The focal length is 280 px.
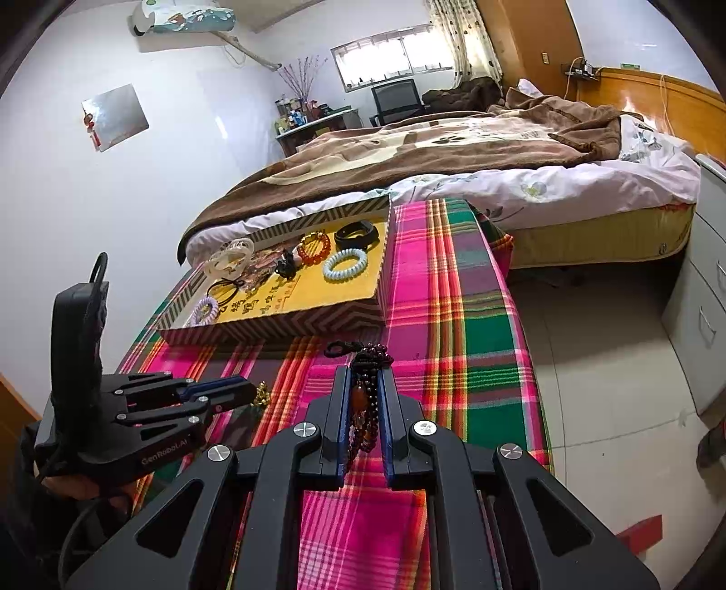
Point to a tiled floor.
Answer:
(612, 386)

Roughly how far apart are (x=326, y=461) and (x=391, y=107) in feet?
9.43

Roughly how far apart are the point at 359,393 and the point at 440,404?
0.273ft

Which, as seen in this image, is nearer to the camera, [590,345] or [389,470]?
[389,470]

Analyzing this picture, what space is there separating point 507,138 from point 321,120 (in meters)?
1.95

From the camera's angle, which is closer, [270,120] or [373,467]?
[373,467]

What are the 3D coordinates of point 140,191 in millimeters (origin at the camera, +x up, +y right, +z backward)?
(651, -1260, -1130)

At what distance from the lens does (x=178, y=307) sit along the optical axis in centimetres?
36.5

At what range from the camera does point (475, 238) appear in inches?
11.76

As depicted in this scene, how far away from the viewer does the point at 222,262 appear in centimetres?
40.9

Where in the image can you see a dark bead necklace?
(366,408)

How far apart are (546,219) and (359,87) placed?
2.64 meters

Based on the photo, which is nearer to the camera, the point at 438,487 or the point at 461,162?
the point at 438,487

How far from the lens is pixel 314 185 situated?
2.795 feet

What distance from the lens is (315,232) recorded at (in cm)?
43.9

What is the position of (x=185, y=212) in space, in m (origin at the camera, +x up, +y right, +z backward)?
(0.589, -1.118, -1.462)

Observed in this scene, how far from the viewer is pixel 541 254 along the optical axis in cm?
57.9

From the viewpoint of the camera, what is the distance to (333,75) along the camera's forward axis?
2118mm

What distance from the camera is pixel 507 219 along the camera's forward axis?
0.55 metres
